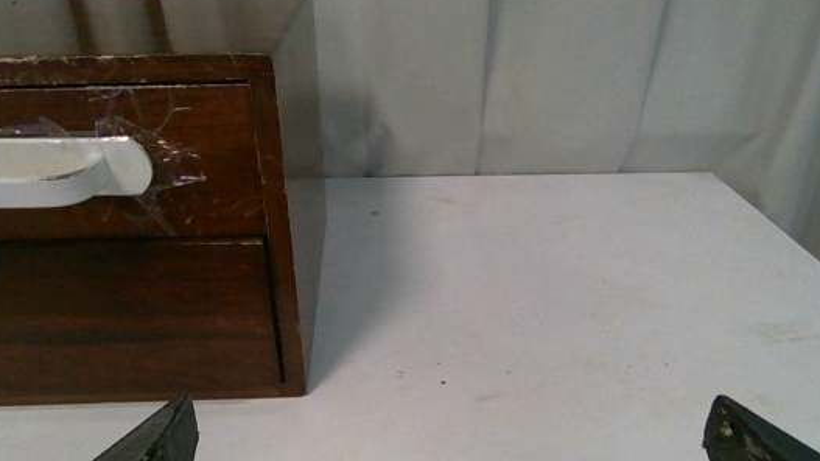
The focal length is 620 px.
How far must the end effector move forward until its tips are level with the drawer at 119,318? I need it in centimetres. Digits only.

22

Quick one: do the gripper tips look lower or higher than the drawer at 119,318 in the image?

lower

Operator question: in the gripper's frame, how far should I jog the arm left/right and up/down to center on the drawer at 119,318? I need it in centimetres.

left by 16, down by 13

